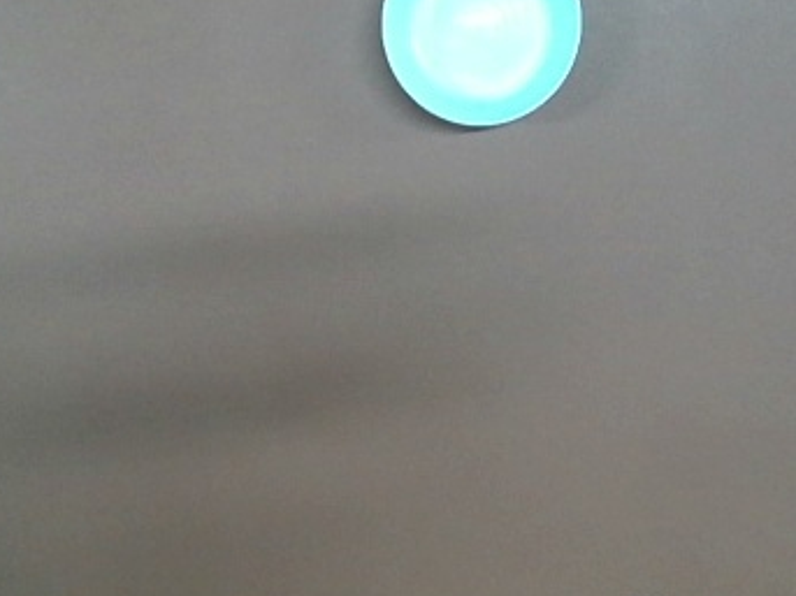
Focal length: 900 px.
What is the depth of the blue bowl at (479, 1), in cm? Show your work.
Physical size: about 12.3 cm
Opposite edges: (384, 23), (581, 23)
Size in pixels = 581 - 384 = 197 px
Distance = focal length * physical size / size in pixels = 900 * 12.3 / 197 = 56.2 cm
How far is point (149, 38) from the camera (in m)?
0.59
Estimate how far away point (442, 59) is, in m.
0.58
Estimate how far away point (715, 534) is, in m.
0.65
